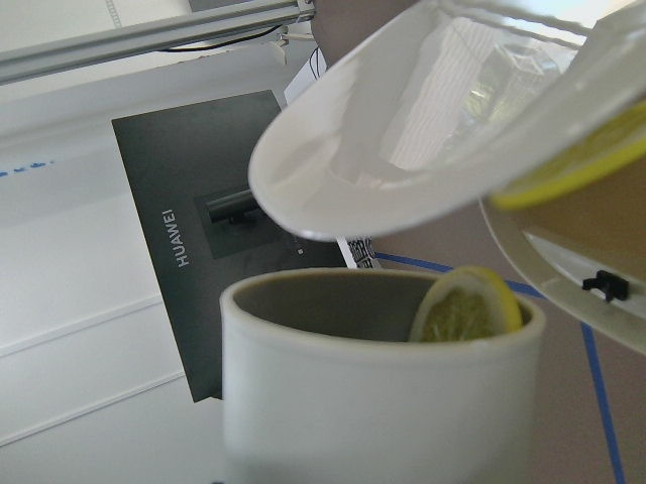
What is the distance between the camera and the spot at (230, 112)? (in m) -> 0.924 m from the camera.
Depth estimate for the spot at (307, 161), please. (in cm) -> It's roughly 17.0 cm from the lens.
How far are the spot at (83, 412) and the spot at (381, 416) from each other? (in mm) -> I get 2809 mm.
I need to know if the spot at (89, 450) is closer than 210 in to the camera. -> Yes
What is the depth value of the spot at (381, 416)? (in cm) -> Approximately 8.1 cm.
